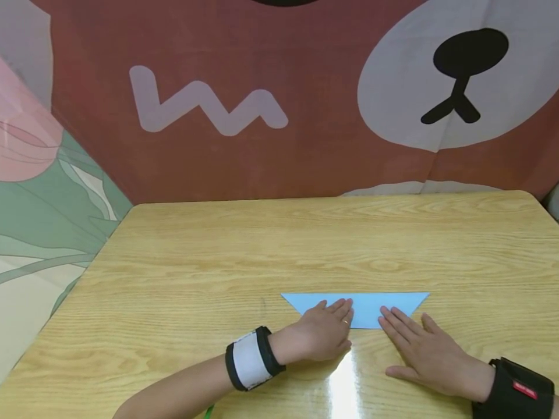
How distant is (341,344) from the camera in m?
0.380

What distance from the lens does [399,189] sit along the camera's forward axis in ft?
2.071

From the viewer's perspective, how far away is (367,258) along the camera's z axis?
538mm

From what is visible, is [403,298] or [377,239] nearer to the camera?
[403,298]

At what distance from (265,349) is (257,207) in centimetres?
41.6

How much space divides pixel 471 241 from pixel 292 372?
0.437 meters

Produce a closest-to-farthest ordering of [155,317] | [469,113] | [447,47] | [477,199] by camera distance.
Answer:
[447,47] < [469,113] < [155,317] < [477,199]

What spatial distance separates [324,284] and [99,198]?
0.551m

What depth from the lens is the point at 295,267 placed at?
548 mm

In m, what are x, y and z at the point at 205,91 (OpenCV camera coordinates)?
(-0.130, -0.231, 0.503)

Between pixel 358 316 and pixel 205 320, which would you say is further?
pixel 205 320

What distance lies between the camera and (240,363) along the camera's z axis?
1.071ft

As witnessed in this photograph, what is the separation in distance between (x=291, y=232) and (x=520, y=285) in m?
0.444

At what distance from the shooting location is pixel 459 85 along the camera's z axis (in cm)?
42.3

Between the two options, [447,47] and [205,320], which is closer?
[447,47]

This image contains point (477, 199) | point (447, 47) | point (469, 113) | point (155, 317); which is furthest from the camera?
point (477, 199)

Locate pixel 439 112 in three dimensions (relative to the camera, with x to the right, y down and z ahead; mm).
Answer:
(282, -192, 458)

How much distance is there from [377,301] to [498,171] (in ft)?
1.374

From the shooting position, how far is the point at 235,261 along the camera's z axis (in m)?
0.586

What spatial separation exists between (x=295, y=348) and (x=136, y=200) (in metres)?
0.628

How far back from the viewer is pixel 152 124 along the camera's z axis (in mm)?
573

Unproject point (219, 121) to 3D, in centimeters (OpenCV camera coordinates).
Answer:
(-11.2, -18.6, 53.9)

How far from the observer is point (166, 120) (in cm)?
56.3
